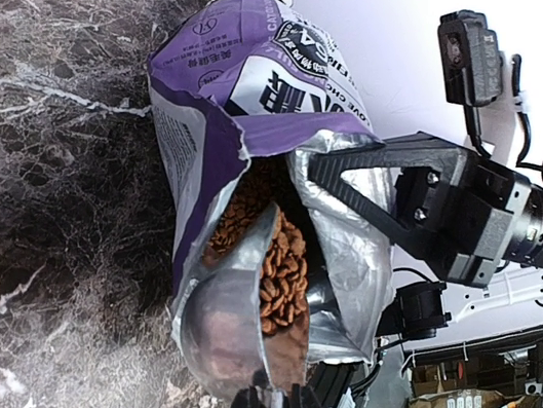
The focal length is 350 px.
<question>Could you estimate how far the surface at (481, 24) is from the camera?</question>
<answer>About 147 mm</answer>
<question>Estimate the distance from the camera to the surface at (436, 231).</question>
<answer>About 177 mm</answer>
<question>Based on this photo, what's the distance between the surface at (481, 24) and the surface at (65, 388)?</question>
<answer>About 302 mm</answer>
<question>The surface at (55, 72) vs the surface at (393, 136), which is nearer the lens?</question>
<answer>The surface at (55, 72)</answer>
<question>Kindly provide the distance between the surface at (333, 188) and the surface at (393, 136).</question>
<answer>About 549 mm</answer>
